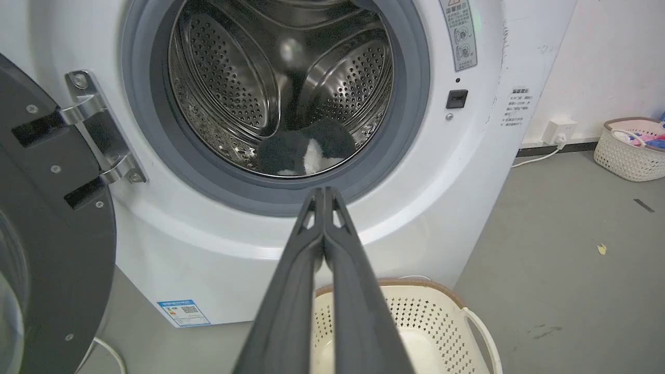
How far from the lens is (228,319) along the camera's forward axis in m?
0.53

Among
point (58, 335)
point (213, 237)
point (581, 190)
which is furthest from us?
point (581, 190)

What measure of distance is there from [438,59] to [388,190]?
0.602ft

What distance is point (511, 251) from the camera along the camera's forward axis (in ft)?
2.23

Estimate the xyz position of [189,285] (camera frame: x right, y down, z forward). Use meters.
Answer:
(-0.246, 0.186, 0.446)

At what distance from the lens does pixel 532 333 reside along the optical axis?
1.688ft

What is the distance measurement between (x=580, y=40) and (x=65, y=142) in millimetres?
1277

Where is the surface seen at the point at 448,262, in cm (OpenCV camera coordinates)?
(22.3, 15.3, 46.7)

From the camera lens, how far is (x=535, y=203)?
812 millimetres

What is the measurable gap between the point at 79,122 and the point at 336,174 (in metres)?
0.32

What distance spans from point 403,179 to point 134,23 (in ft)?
1.16

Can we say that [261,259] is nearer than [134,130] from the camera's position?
No

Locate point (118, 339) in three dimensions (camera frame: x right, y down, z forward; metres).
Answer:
(-0.474, 0.360, 0.550)

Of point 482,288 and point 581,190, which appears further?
point 581,190

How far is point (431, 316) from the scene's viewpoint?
1.589 ft

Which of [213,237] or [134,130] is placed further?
[213,237]

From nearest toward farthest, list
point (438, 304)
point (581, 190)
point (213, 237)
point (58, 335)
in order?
point (58, 335) → point (213, 237) → point (438, 304) → point (581, 190)

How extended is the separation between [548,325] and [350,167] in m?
0.57

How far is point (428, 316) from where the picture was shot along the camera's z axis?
19.31 inches

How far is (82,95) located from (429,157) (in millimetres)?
413

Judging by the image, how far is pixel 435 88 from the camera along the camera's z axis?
0.955 feet

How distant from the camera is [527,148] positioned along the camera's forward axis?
976mm

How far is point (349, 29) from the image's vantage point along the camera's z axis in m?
0.59
